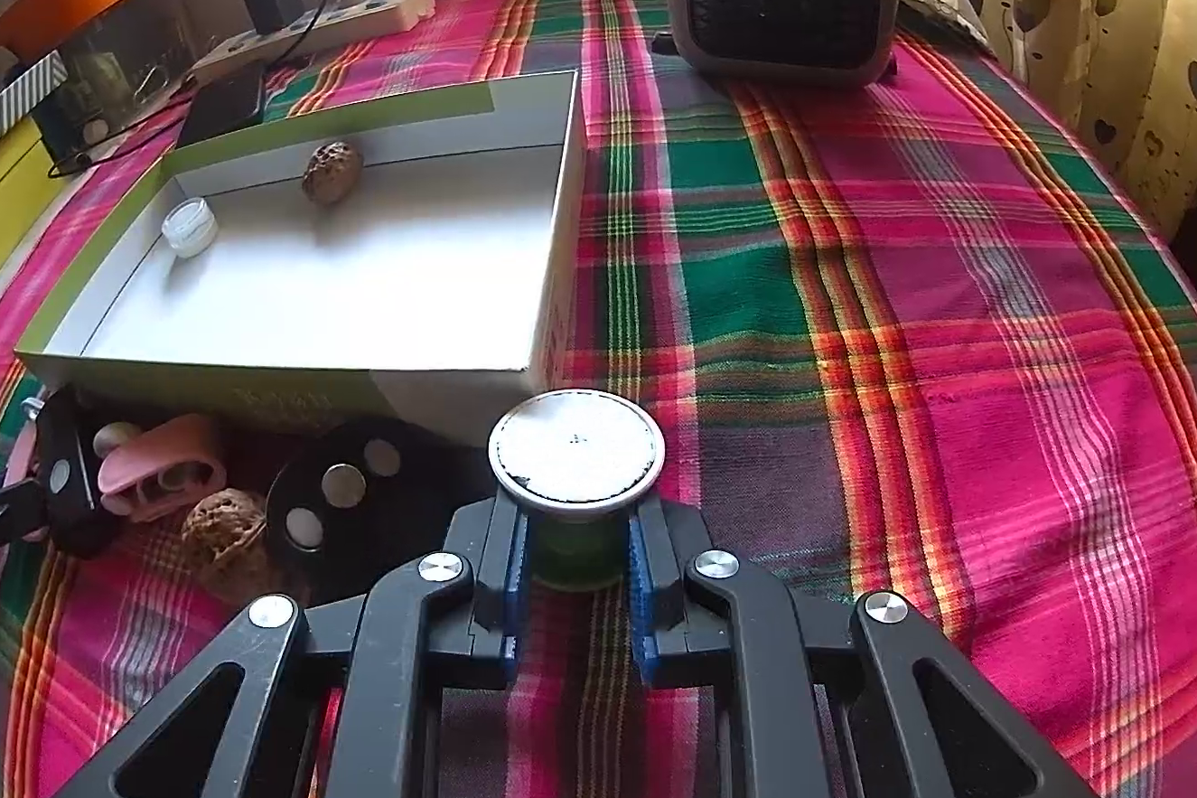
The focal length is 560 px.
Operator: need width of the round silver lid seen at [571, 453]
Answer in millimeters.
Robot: approx. 34 mm
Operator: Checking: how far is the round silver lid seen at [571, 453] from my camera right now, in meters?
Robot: approx. 0.104 m
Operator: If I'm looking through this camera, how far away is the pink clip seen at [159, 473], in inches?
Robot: approx. 4.9 in
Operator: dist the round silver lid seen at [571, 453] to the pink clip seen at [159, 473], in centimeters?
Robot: approx. 12.4 cm
